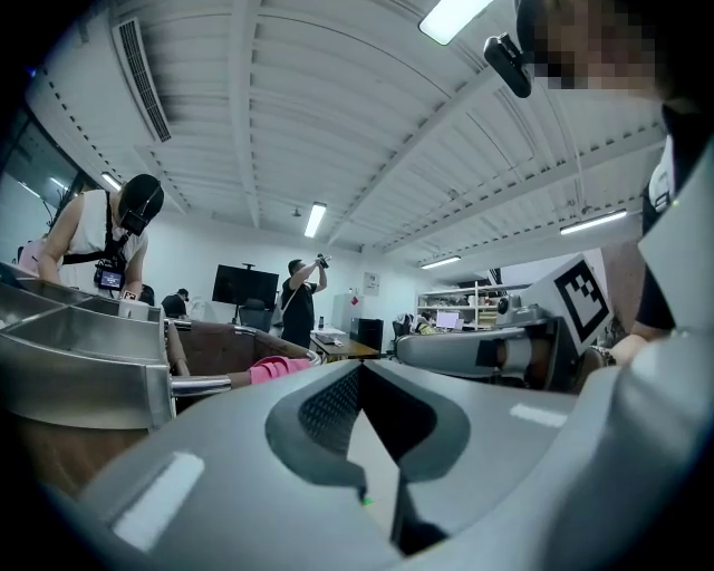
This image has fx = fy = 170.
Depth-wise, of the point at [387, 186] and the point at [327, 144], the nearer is the point at [327, 144].
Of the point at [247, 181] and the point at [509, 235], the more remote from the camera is the point at [509, 235].
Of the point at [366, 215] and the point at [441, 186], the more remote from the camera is the point at [366, 215].
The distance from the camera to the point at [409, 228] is 13.4 feet.
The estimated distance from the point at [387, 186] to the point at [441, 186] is 3.2 feet.
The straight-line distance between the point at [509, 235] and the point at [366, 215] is 12.9 feet.
